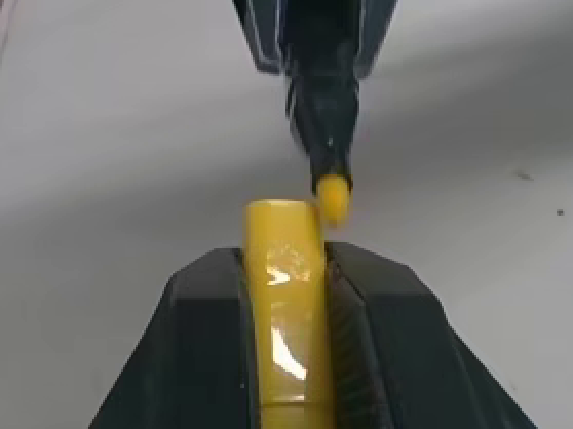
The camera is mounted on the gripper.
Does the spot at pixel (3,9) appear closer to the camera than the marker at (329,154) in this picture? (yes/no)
no
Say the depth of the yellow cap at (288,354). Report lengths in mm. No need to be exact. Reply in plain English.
The camera is 87 millimeters from the yellow cap at (288,354).
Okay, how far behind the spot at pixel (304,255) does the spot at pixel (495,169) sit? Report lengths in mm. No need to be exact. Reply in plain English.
Looks like 181 millimeters.
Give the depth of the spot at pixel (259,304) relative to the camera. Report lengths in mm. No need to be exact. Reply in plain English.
Maybe 90 millimeters.
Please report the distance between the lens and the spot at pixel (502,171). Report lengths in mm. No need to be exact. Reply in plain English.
That's 274 millimeters.
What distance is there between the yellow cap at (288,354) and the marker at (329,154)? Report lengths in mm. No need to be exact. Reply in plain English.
About 30 millimeters apart.
